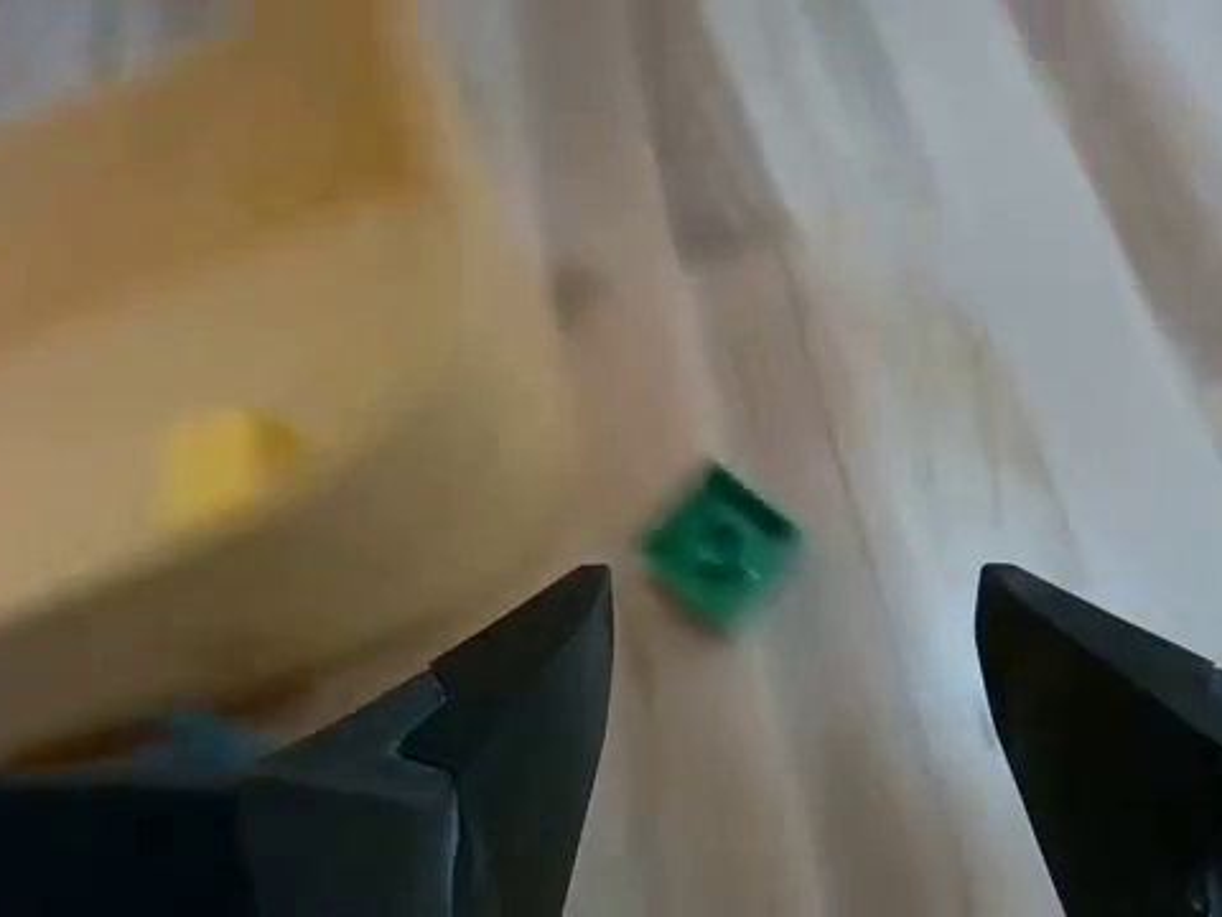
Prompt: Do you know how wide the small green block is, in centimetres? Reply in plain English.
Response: Somewhere near 3.4 centimeters.

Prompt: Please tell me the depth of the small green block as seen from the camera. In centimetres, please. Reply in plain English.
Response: 22.4 centimeters from the camera.

